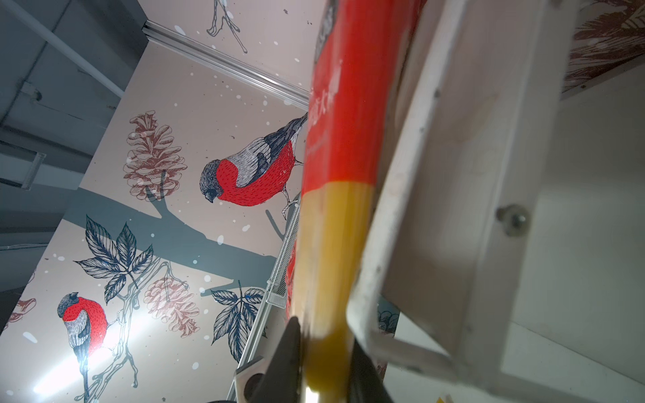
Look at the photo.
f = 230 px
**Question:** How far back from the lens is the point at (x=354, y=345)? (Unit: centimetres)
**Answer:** approximately 7.3 cm

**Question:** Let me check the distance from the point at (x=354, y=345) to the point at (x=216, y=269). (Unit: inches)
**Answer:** approximately 26.0 in

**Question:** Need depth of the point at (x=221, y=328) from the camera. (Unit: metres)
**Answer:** approximately 0.624 m

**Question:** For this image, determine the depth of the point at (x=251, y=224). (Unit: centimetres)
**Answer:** approximately 66.7 cm

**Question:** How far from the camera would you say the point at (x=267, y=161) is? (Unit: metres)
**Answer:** approximately 0.694 m

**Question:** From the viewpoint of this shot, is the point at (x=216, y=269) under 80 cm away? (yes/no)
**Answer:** yes

